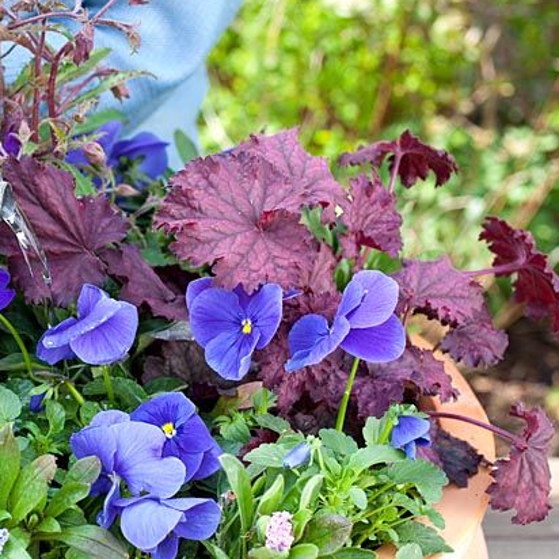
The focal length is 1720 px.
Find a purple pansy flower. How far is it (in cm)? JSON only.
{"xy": [353, 324], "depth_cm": 96.6}
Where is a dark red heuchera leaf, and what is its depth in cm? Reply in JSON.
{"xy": [248, 210], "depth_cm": 99.2}
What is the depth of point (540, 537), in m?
1.30
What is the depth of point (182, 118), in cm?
140.5
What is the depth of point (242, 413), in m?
1.03
